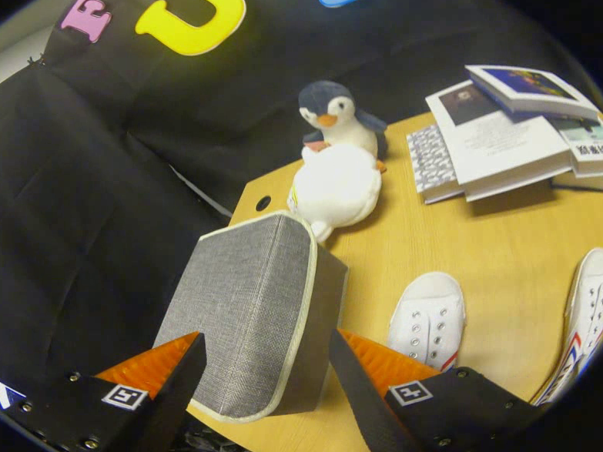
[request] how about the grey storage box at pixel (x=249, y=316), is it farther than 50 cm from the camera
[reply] No
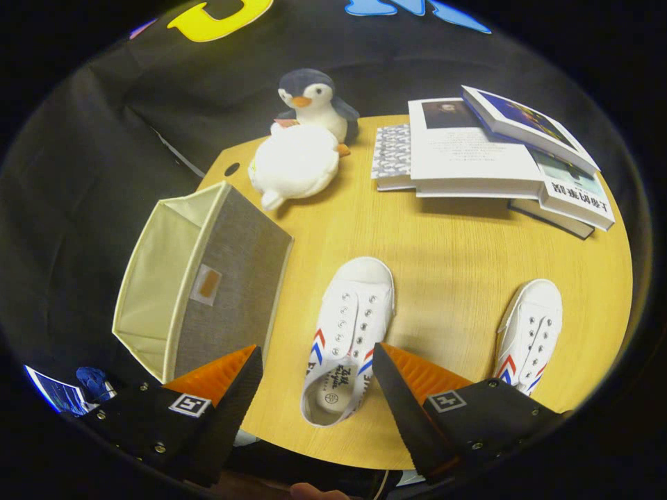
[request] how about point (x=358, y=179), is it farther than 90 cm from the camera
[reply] No
